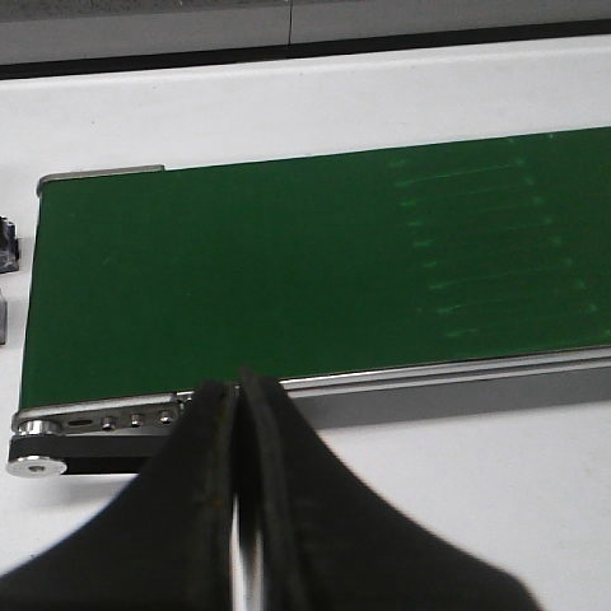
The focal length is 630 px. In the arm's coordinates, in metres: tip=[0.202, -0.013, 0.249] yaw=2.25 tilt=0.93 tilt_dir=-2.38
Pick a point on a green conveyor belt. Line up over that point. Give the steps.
Green conveyor belt: pixel (483, 248)
Spot straight below the gripper: (262, 604)
Gap right in the picture ≈ 0.125 m
Gap up in the picture ≈ 0.171 m
Picture right, in the arm's axes = (cos(yaw), sin(yaw)) = (cos(2.25), sin(2.25)) = (-0.628, 0.778)
Picture up, in the arm's axes = (-sin(yaw), cos(yaw)) = (-0.778, -0.628)
Move = gap right · picture right + gap up · picture up = 0.125 · (-0.628, 0.778) + 0.171 · (-0.778, -0.628) = (-0.212, -0.010) m
Target = tip + move = (0.202, -0.013) + (-0.212, -0.010) = (-0.010, -0.023) m
Length of the move = √((-0.212)² + (-0.010)²) = 0.212 m
Lined up before moving (within 0.02 m)? 0.212 ≥ 0.02, so no
